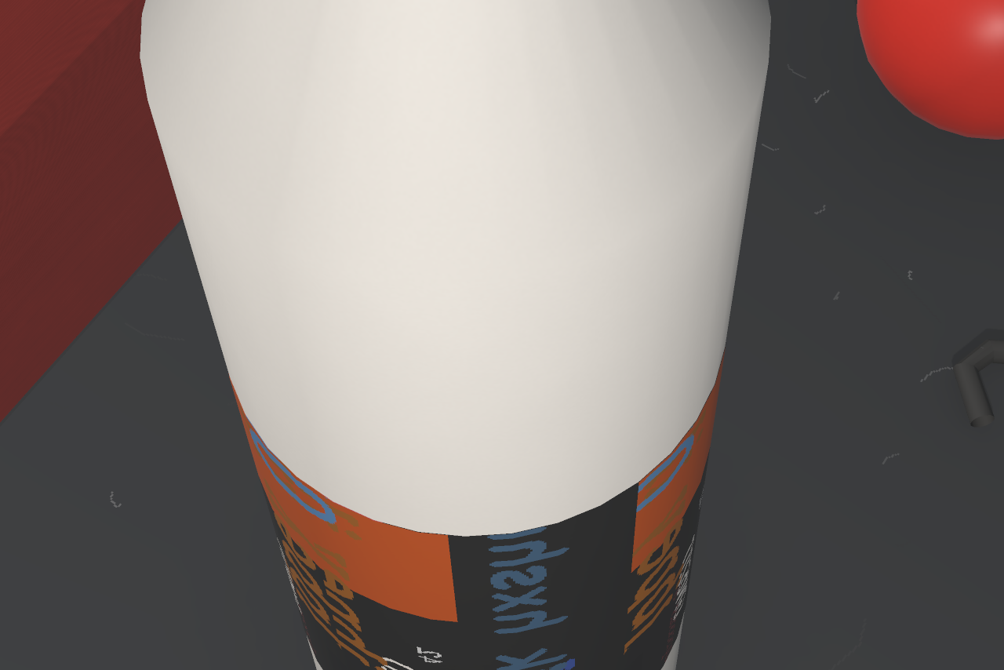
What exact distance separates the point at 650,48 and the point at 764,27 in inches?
1.18

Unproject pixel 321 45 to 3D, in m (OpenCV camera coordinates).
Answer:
(-0.022, -0.035, 0.232)

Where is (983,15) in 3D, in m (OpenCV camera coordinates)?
(0.122, -0.081, 0.488)

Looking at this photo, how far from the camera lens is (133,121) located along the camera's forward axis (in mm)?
1163

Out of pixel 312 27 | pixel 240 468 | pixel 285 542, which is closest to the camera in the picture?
pixel 312 27

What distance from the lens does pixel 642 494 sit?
32.2 centimetres

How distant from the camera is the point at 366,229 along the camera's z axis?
0.243m

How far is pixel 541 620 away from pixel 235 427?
0.172 metres

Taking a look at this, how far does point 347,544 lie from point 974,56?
245 mm

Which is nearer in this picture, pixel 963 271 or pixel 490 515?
pixel 490 515

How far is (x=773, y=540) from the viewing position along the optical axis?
0.479 m

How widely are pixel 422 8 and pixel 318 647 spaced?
0.211 meters

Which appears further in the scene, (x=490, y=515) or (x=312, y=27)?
(x=490, y=515)

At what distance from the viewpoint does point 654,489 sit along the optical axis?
1.068 ft

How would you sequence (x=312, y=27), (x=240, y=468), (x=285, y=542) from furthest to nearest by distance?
(x=240, y=468) → (x=285, y=542) → (x=312, y=27)

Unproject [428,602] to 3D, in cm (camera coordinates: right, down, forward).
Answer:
(-1.3, 4.7, 33.8)

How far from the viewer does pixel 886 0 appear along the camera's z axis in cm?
50.4

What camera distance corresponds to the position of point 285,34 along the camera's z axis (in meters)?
0.235

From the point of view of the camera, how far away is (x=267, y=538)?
19.01 inches

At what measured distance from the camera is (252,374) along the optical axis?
0.298 meters

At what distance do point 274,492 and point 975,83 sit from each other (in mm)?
244

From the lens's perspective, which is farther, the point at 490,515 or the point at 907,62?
the point at 907,62

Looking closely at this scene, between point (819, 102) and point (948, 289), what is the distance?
0.070 metres
